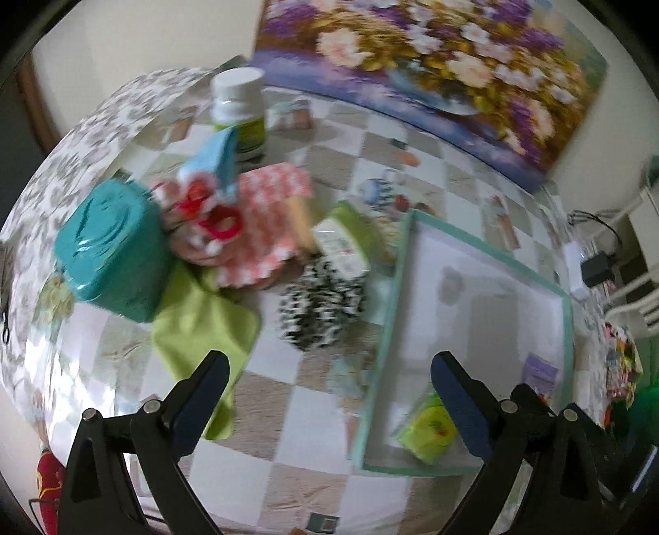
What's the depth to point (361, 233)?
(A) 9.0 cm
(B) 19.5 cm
B
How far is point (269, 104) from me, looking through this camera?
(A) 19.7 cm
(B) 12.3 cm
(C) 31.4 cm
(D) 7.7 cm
C
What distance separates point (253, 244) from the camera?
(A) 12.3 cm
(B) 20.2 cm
B
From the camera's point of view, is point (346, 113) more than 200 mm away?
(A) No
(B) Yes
B
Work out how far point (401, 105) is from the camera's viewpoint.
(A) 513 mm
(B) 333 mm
B
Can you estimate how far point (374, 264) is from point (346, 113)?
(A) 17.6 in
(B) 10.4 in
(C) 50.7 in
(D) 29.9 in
B
